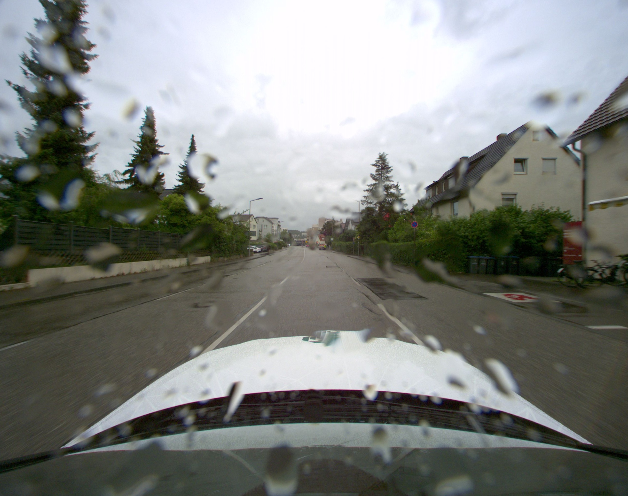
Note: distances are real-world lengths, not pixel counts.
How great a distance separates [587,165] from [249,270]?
17925 mm

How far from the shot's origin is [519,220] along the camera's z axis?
41.6ft

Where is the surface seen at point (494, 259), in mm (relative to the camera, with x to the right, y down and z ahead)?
(9557, 695, 12750)

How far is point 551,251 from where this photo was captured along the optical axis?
1280 cm

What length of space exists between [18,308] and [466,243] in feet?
57.1

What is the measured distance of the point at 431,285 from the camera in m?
9.10

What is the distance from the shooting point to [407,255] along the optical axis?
54.5 feet

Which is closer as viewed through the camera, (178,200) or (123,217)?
(123,217)

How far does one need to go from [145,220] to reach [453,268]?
20.9 m

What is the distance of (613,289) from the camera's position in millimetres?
7380

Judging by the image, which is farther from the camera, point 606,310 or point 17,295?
point 17,295

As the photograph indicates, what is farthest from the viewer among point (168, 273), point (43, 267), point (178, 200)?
point (178, 200)

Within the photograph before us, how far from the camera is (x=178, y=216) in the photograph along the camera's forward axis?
21.0m

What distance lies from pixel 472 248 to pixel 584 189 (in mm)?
4832

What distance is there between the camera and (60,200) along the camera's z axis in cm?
1155

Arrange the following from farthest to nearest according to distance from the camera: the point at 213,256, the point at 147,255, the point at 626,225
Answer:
the point at 213,256 → the point at 147,255 → the point at 626,225

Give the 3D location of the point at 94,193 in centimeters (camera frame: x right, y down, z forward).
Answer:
(-1562, -370, 1642)

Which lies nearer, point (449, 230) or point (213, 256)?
point (449, 230)

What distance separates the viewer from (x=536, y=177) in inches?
680

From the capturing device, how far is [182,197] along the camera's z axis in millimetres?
21843

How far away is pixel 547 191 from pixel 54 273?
93.9 feet

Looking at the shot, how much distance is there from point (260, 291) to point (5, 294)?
26.0 ft

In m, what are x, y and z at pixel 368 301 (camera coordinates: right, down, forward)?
(1.42, 1.54, 6.64)
